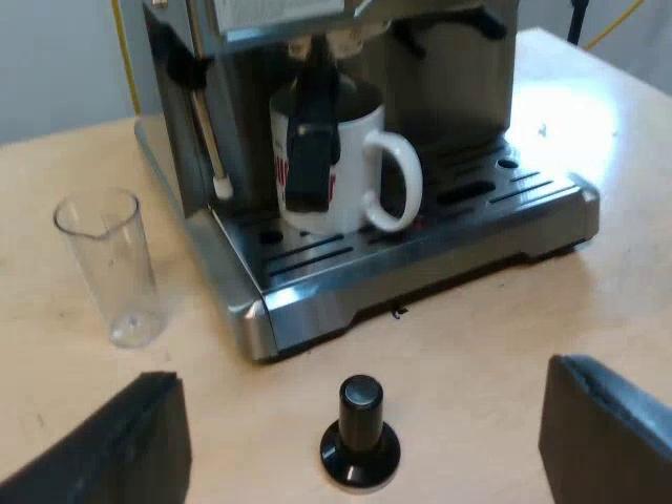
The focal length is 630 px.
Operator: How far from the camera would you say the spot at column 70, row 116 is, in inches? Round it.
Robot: 39
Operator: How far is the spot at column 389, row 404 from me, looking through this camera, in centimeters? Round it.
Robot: 43
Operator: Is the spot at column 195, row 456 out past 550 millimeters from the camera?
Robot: Nope.
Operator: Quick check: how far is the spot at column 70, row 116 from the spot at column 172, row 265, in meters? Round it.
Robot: 0.59
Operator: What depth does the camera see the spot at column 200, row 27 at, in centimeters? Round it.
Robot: 31
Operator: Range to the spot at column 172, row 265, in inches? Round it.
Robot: 21
